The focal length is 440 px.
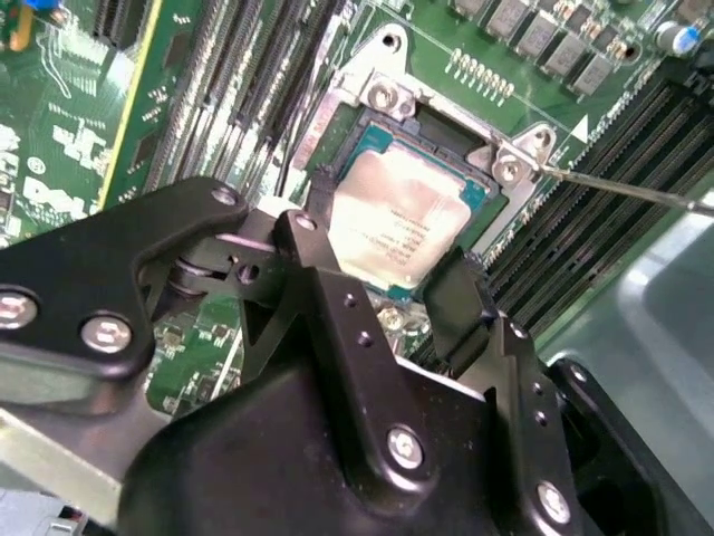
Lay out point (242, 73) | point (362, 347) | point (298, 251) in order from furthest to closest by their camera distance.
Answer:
point (242, 73)
point (298, 251)
point (362, 347)

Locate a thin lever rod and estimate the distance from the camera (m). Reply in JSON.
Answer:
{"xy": [625, 187], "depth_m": 0.110}

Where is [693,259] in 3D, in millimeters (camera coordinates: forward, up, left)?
(150, 2, -116)

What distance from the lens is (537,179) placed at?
0.470ft

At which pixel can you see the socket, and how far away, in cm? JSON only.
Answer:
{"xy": [385, 95], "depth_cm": 12.9}

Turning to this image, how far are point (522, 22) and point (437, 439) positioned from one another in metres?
0.107

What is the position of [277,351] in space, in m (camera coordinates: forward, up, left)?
(0.093, -0.018, 0.016)

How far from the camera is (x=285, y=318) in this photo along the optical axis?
0.094 m

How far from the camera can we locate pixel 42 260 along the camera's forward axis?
0.214ft

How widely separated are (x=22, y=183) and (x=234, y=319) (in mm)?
86

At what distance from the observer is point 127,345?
6.1cm

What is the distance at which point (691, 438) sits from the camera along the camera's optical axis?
126 mm

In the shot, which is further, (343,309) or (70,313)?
(343,309)

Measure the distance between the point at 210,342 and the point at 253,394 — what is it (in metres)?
0.130

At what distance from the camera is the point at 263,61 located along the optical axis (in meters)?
0.126

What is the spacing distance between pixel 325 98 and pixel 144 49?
0.170 feet

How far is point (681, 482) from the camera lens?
124mm

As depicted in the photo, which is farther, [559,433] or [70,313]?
[559,433]

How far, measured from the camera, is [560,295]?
0.171 m

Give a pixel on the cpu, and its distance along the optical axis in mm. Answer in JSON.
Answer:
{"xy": [407, 218], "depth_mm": 146}
